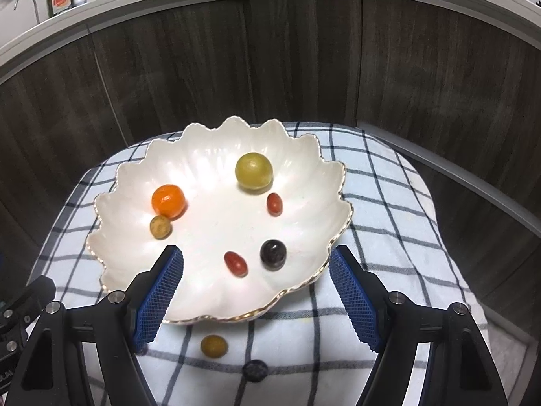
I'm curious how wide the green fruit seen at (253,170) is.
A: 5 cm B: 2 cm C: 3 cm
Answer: A
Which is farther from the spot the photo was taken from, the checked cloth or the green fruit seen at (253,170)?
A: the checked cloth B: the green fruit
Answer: B
